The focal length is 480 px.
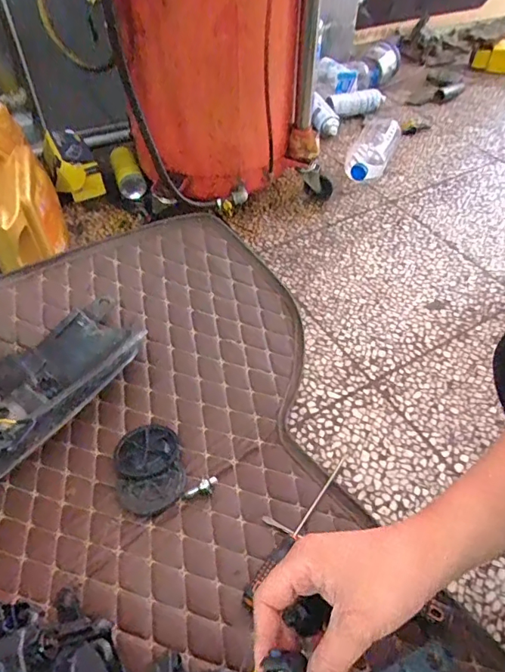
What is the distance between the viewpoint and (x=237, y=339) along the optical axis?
838 mm

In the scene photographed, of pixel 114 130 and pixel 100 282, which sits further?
pixel 114 130

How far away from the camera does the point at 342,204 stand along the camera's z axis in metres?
1.158

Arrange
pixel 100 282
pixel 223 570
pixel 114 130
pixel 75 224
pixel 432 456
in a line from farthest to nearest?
pixel 114 130 > pixel 75 224 > pixel 100 282 > pixel 432 456 > pixel 223 570

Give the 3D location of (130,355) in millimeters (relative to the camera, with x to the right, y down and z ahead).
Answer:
(-184, 29, 717)

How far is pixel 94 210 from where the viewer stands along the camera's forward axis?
1.118 metres

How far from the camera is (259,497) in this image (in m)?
0.683

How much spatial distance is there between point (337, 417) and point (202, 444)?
8.88 inches

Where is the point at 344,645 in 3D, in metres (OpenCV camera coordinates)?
(0.057, 0.192, 0.296)

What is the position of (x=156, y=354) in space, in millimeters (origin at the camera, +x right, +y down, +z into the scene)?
(-164, 32, 813)

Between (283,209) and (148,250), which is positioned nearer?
(148,250)

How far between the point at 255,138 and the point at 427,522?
0.865m

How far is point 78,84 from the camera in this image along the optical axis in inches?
44.25

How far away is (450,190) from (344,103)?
0.460 meters

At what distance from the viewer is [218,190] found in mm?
1021

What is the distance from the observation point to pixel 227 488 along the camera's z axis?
0.690 metres

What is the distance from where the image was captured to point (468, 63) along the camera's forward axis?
1.848m

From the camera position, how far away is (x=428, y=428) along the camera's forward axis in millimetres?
775

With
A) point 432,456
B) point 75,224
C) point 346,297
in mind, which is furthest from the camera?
point 75,224

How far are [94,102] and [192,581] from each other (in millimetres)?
1078

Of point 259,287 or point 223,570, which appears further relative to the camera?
point 259,287

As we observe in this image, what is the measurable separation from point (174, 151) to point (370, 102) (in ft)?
2.548

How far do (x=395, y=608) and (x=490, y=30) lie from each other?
235.7cm
